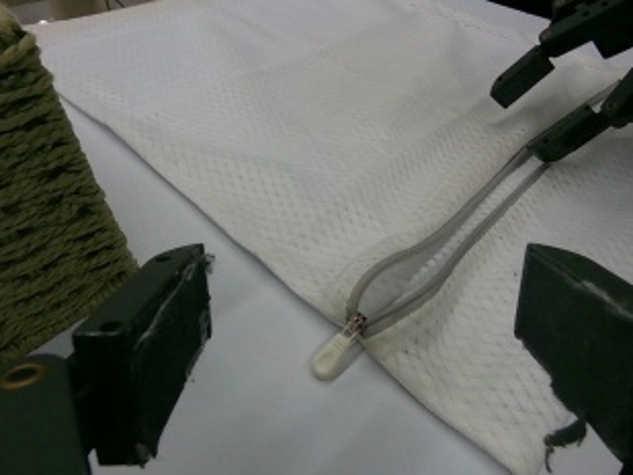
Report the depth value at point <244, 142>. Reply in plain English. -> From the lens, point <244, 142> is about 30.2 cm away.
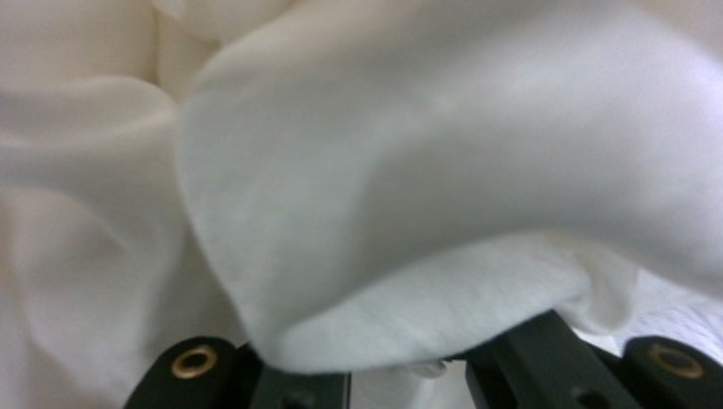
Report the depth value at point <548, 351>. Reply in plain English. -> From the lens, point <548, 351> is about 5.6 cm away.
